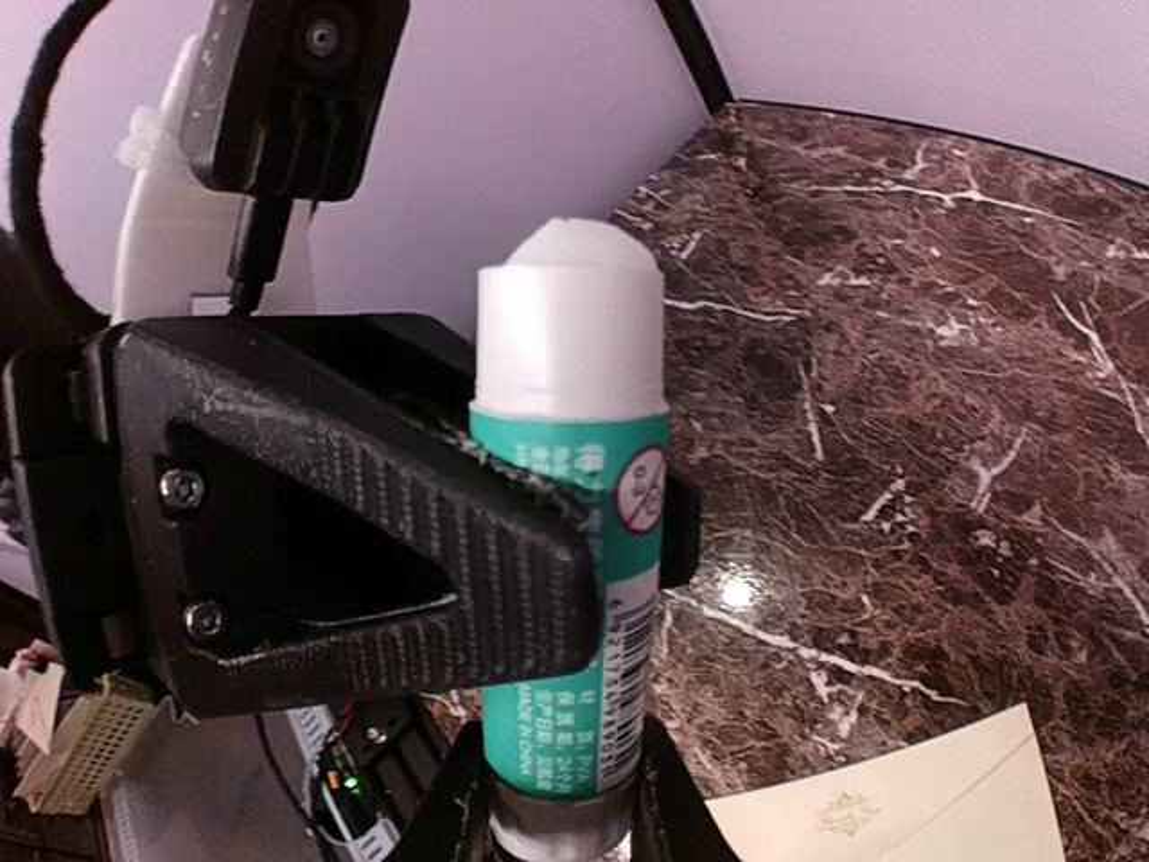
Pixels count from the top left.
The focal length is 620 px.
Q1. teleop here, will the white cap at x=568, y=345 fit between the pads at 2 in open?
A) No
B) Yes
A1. B

